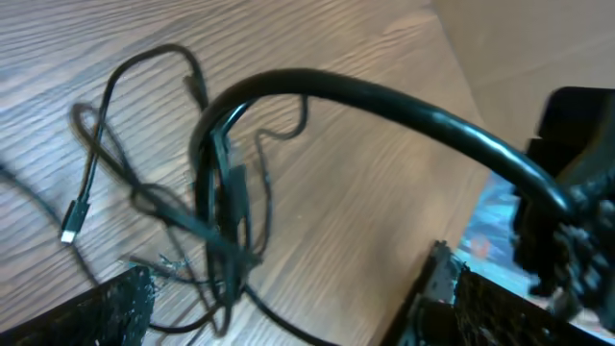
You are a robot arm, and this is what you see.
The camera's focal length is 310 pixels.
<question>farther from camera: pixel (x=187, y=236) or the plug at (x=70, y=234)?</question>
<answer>pixel (x=187, y=236)</answer>
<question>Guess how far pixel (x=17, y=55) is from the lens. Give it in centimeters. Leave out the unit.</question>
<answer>24.5</answer>
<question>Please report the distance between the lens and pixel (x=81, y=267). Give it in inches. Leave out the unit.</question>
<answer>9.7</answer>
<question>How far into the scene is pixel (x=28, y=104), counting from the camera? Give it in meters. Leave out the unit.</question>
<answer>0.243</answer>
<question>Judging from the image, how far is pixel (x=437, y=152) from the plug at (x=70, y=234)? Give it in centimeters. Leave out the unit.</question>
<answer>59.3</answer>
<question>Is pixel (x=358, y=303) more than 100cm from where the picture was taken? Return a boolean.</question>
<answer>False</answer>
